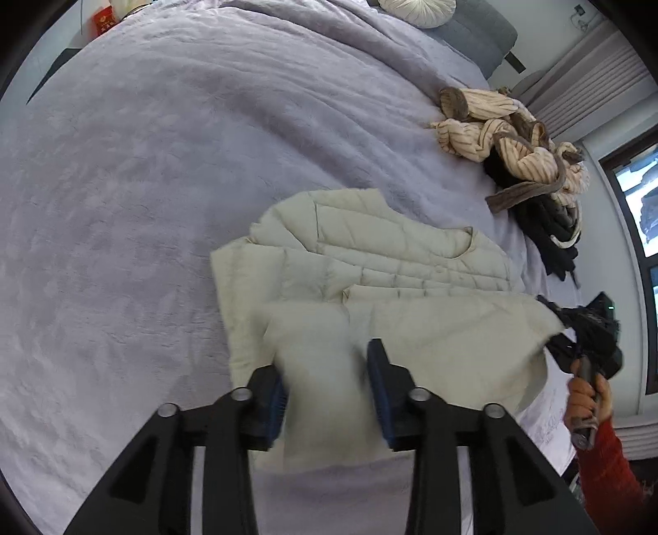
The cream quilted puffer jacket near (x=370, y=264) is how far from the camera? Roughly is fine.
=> The cream quilted puffer jacket near (x=370, y=264) sits 26 cm from the camera.
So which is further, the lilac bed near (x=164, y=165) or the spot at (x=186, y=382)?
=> Of the lilac bed near (x=164, y=165) and the spot at (x=186, y=382), the one farther from the camera is the lilac bed near (x=164, y=165).
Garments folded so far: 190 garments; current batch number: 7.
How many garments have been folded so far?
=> 190 garments
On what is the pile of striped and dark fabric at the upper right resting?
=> The pile of fabric is resting on the edge of the bed.
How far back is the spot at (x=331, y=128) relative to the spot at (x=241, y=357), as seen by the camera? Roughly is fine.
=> The difference in camera distance, the spot at (x=331, y=128) minus the spot at (x=241, y=357), is 13 cm.
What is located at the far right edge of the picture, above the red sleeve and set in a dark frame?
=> It is a window with a dark frame.
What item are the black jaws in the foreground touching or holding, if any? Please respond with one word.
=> Jacket
